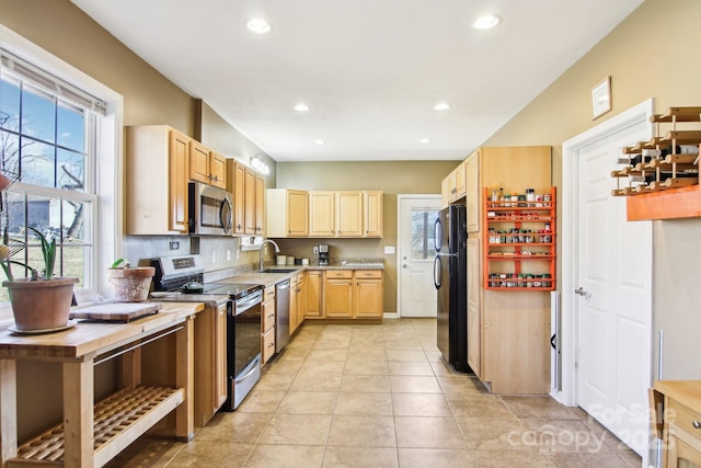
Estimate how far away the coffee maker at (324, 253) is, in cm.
592.4
